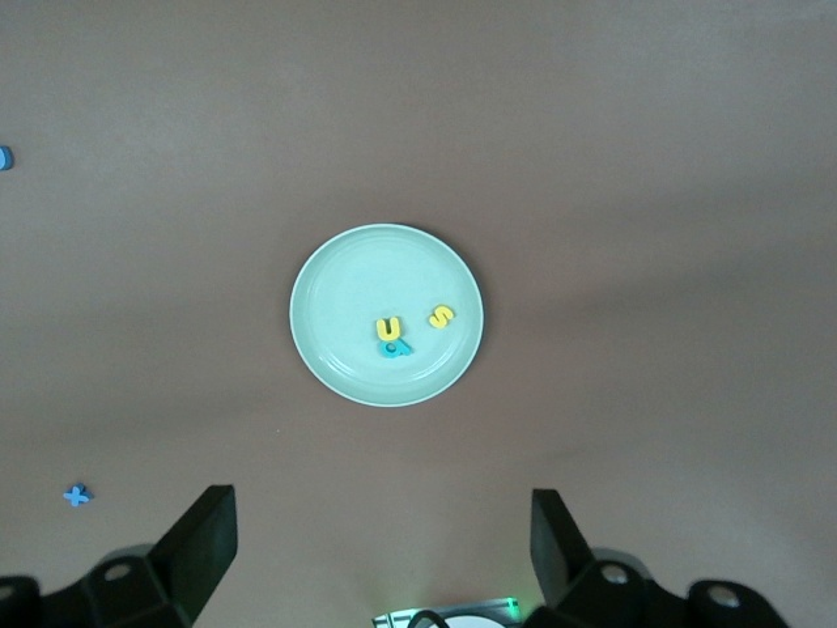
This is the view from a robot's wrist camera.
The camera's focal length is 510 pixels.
The physical width of the blue plate at (373, 274) comes out to twenty centimetres.
The camera sees the blue plate at (373, 274) at a depth of fifty-two centimetres.
